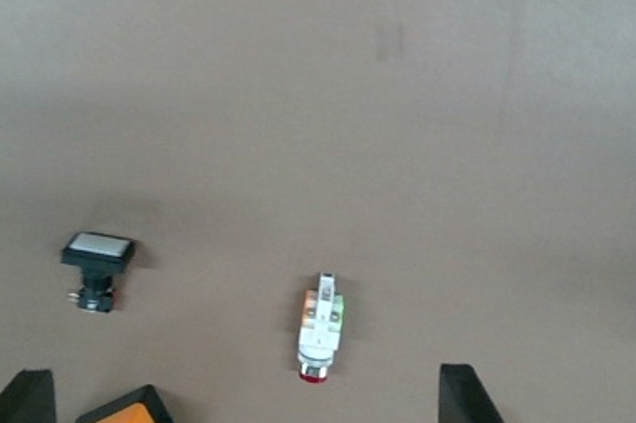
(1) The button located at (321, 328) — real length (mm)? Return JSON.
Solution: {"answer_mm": 85}
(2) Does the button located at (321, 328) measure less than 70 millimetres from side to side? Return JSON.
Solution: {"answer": true}
